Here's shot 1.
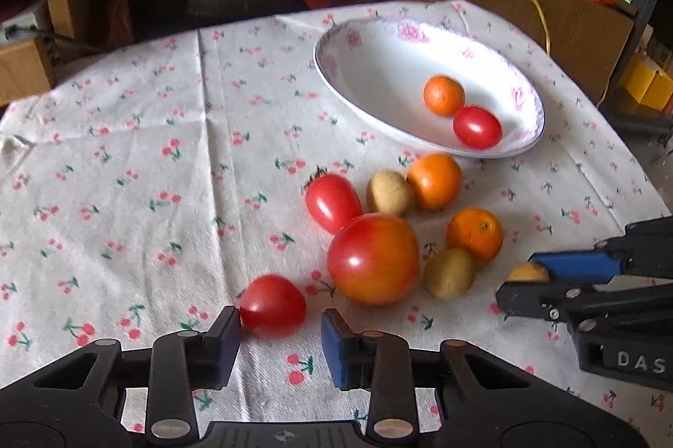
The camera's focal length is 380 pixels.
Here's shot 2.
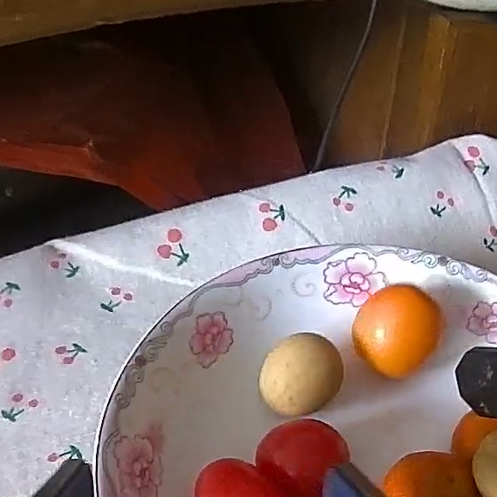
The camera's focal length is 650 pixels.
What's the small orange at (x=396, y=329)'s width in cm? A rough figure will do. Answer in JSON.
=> {"estimate_cm": 3}
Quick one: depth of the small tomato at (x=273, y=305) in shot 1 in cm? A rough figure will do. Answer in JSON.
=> {"estimate_cm": 14}
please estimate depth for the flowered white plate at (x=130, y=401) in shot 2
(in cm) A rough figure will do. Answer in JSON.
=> {"estimate_cm": 19}
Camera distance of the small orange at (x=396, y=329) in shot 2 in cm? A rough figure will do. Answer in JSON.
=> {"estimate_cm": 21}
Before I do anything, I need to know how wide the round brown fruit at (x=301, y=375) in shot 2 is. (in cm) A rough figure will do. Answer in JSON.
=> {"estimate_cm": 3}
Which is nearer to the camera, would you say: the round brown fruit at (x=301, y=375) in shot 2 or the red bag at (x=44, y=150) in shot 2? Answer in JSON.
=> {"estimate": "round brown fruit"}
